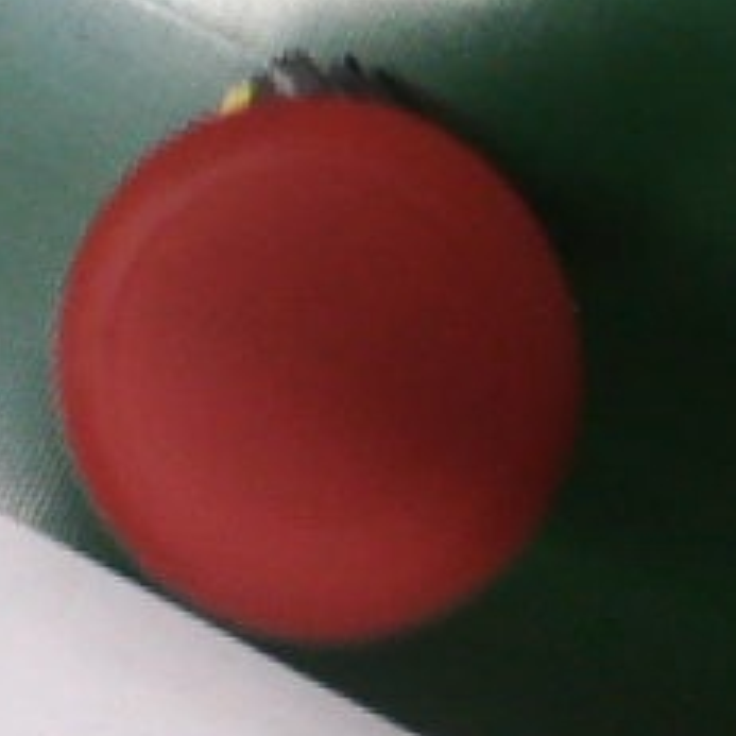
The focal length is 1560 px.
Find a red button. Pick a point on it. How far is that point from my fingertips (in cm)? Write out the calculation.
Where the fingertips would meet: pixel (298, 578), depth ≈ 11.7 cm
Red button: pixel (320, 352), depth ≈ 12.9 cm
Forward = object depth − fingertip depth = 12.9 − 11.7 = 1.2 cm
Right of the fingertips ≈ 0.2 cm
Down from the fingertips ≈ -1.5 cm
Distance = √(forward² + right² + down²) = √(1.2² + 0.2² + (-1.5)²) = 1.9 cm
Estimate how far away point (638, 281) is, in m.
0.181
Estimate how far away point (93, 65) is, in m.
0.187
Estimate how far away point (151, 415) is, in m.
0.130
